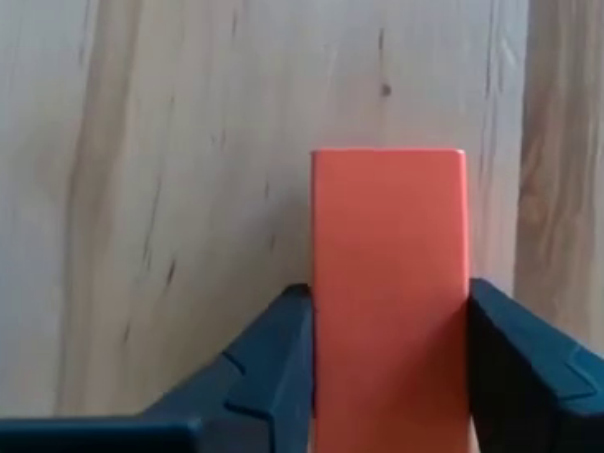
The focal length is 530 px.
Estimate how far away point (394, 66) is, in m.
0.117
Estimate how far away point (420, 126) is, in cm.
11.6
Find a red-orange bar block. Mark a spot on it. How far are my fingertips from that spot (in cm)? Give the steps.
Where the fingertips would meet: at (383, 305), depth ≈ 10.9 cm
Red-orange bar block: at (392, 429), depth ≈ 9.2 cm
Forward = object depth - fingertip depth = 9.2 - 10.9 = -1.7 cm
Right of the fingertips ≈ 0.0 cm
Down from the fingertips ≈ 1.8 cm
Straight-line distance = sqrt(forward^2 + right^2 + down^2) = sqrt((-1.7)^2 + 0.0^2 + 1.8^2) = 2.5 cm
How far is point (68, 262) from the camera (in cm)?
11.5
